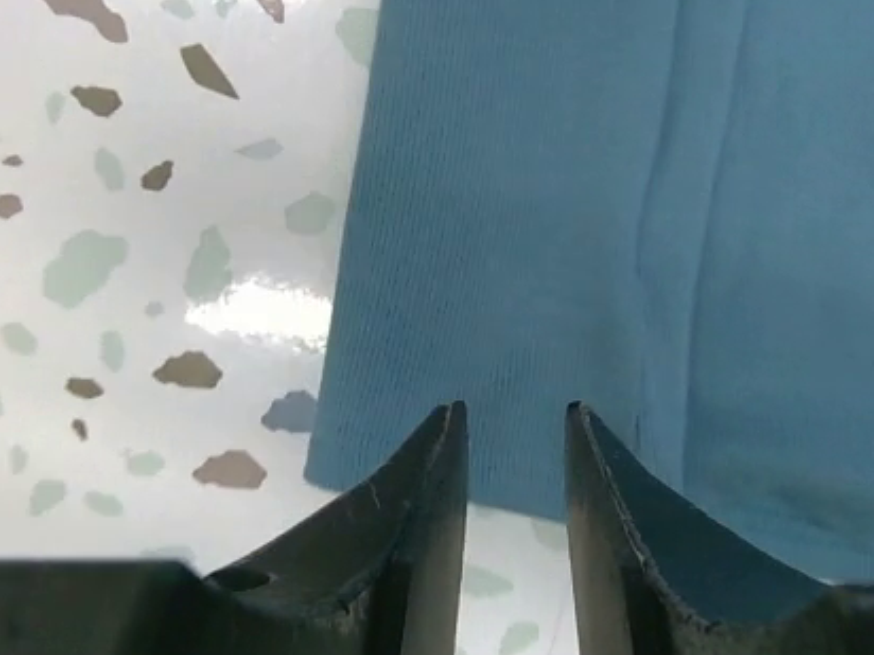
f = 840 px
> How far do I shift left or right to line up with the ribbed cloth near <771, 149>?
About 65 millimeters to the right.
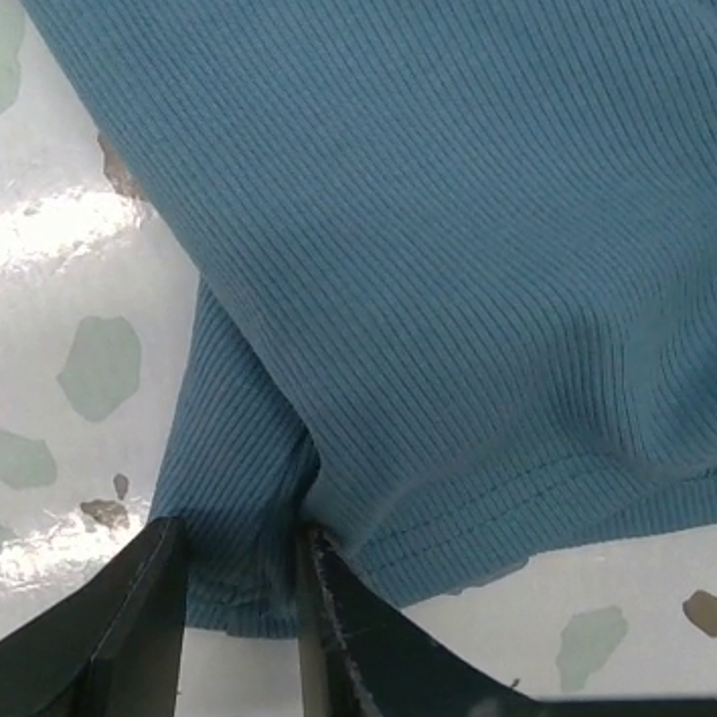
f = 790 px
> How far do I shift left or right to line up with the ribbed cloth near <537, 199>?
About 50 millimeters to the right.
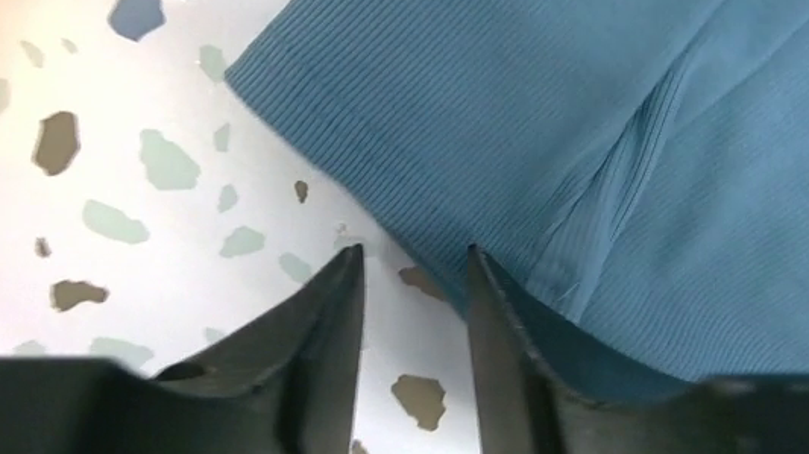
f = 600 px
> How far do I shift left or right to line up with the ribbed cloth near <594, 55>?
About 46 millimeters to the right.
